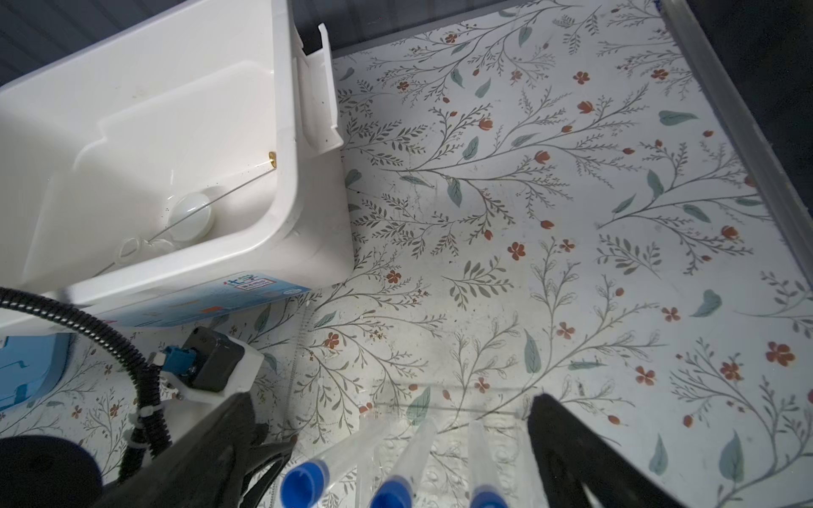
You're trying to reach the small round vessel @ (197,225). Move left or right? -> Left, as far as I can tell.
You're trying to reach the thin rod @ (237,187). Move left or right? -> Left, as far as I can tell.
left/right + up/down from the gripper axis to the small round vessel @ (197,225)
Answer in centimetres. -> It's 24.1cm to the left and 5.2cm down in the gripper's frame.
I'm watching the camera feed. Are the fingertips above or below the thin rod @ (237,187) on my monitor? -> The fingertips appear below the thin rod @ (237,187) in the picture.
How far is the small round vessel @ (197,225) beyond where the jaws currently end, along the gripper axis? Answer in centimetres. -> 27.4cm more.
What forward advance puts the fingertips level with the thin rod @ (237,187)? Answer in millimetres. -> Approximately 324mm.
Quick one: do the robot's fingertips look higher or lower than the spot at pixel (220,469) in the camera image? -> In the camera image, the robot's fingertips appear higher than the spot at pixel (220,469).
